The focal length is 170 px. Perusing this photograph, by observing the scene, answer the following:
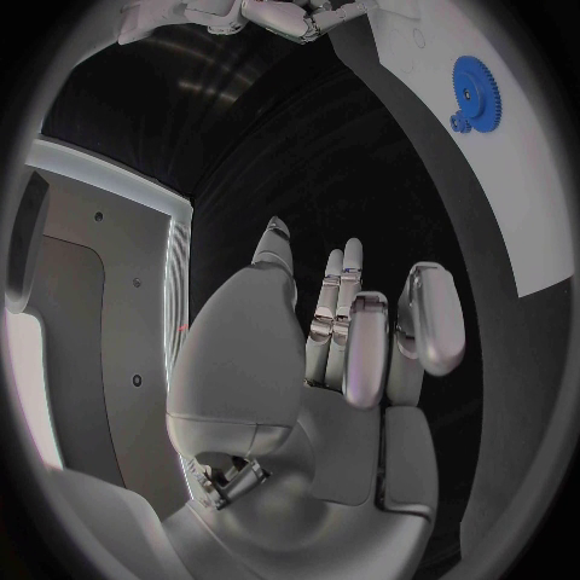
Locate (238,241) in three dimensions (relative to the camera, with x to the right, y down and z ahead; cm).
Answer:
(-29.0, -21.5, 84.6)

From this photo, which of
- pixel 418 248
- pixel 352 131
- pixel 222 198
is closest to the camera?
pixel 418 248

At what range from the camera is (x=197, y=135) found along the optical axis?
2.934 ft

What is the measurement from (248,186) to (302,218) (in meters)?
0.440

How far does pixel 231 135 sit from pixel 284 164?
2.152 feet

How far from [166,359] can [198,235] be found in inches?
33.32

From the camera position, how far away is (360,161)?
492 mm

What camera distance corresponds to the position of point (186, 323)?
119.2 cm

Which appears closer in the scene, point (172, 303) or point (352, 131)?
point (352, 131)

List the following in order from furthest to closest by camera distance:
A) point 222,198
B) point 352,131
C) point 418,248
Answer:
point 222,198 → point 352,131 → point 418,248

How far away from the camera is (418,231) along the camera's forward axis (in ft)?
1.247

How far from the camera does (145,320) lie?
0.969 meters

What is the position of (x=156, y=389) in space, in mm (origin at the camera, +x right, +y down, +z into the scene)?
(-1051, 609, 930)

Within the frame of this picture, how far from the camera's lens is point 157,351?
1008 mm

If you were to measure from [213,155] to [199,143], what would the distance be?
13.9 centimetres

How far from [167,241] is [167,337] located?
673mm

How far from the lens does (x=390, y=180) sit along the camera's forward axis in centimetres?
43.0

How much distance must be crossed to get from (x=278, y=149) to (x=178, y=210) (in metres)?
1.139

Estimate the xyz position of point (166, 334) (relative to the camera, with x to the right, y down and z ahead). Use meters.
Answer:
(-1.006, 0.274, 1.072)

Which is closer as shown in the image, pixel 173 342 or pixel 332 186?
pixel 332 186

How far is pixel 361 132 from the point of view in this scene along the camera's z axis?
48.9 centimetres

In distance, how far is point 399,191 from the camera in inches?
16.34

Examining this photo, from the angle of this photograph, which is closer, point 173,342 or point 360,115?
point 360,115
